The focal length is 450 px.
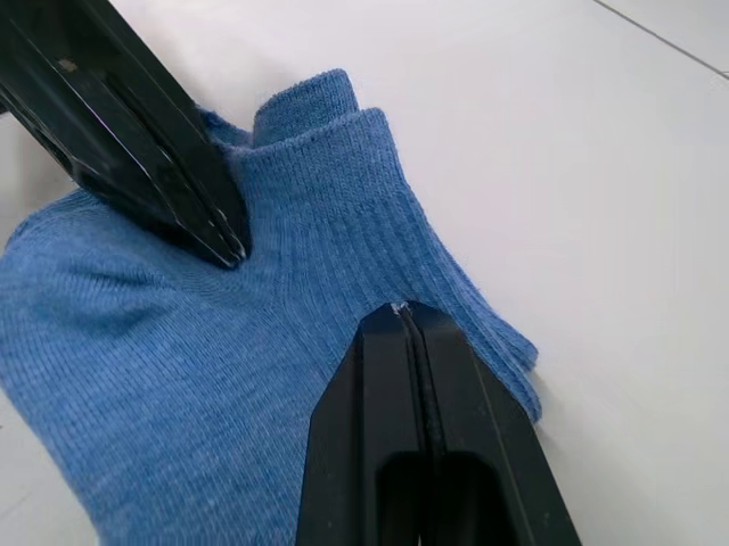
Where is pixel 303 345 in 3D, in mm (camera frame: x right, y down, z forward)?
(-13, 17, 99)

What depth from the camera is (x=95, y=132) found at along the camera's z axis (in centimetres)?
9.5

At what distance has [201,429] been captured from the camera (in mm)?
81

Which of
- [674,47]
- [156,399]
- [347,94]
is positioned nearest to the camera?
[156,399]

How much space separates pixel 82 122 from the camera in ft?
0.31

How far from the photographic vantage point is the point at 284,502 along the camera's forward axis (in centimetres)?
7.1

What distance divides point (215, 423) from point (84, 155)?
63 mm

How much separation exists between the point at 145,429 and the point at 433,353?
0.176 feet

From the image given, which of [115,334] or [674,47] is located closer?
[115,334]

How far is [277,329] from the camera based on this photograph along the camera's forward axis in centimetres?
10.2

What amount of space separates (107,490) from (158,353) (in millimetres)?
26

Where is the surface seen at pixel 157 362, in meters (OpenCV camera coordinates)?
(-0.041, 0.019, 0.089)

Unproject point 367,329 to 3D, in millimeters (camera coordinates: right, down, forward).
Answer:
(1, 10, 77)

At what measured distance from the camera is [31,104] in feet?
0.30

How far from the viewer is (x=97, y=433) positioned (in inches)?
3.09

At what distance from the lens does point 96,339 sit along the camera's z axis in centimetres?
9.1

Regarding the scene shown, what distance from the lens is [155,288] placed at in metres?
0.10

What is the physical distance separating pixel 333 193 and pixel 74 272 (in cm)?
5.8

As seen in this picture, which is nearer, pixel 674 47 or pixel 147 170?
pixel 147 170

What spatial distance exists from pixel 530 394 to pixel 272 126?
0.09 metres

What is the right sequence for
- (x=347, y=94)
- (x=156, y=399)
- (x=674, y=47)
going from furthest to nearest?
(x=674, y=47) > (x=347, y=94) > (x=156, y=399)
